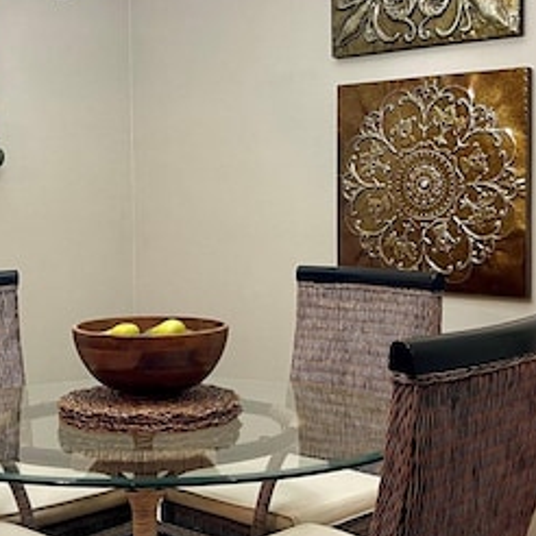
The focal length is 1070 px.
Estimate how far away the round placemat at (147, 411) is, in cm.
213.3
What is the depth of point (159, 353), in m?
2.13
